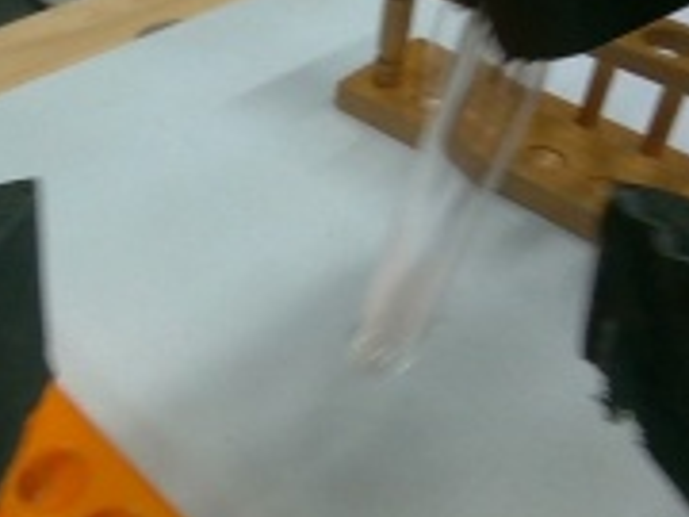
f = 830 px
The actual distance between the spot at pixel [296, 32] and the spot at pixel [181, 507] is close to 29.9 centimeters.
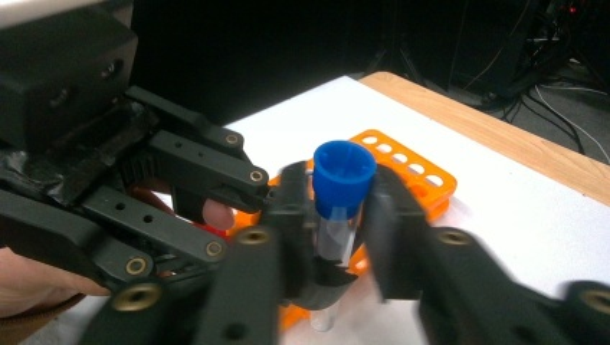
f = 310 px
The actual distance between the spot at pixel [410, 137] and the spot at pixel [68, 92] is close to 39.9 centimeters.
